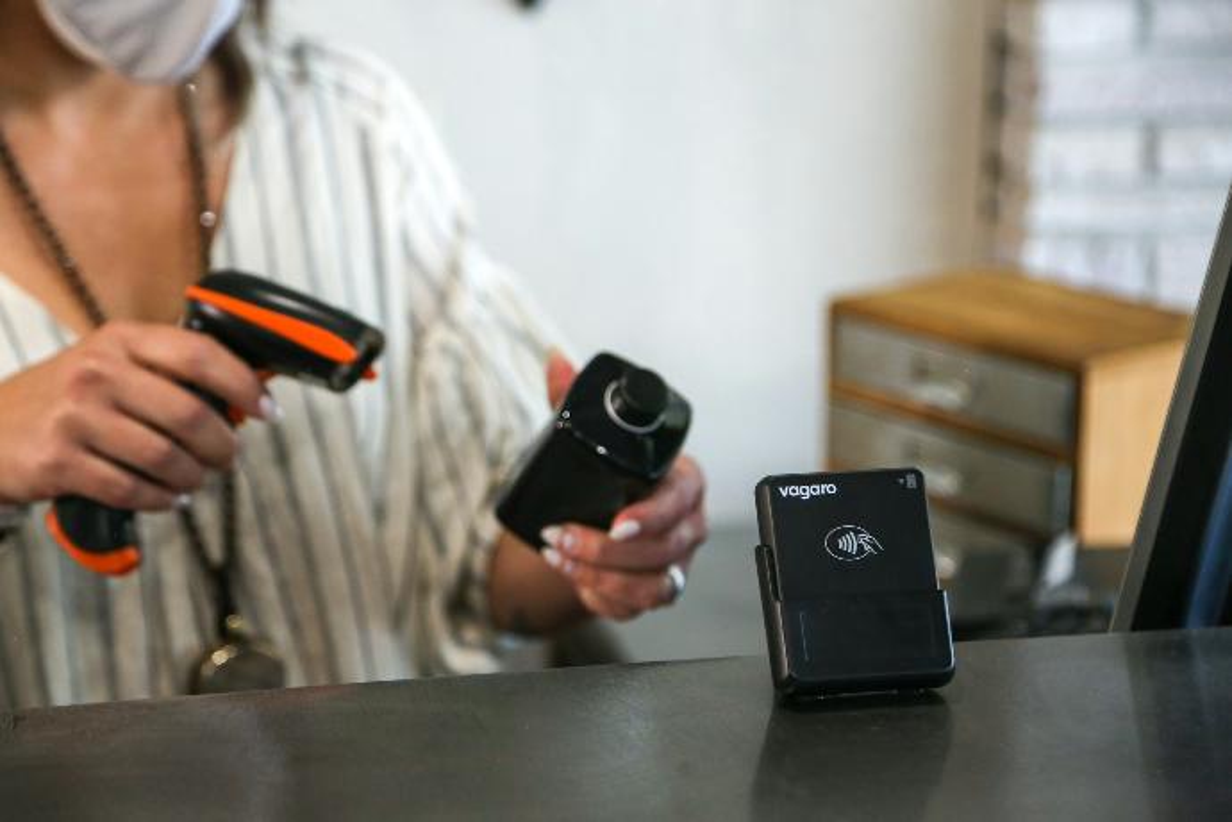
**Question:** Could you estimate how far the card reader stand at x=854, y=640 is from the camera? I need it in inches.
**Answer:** Depth: 35.2 in.

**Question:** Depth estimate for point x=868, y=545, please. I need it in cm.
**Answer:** The camera is 91.0 cm from point x=868, y=545.

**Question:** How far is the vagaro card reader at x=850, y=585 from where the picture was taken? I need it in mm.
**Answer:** 907 mm from the camera.

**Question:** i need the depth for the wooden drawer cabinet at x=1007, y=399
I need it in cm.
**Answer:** Close to 257.7 cm.

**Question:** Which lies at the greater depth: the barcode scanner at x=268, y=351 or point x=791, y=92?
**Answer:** Point x=791, y=92 is the more distant one.

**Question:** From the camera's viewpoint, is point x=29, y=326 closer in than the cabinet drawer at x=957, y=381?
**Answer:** yes

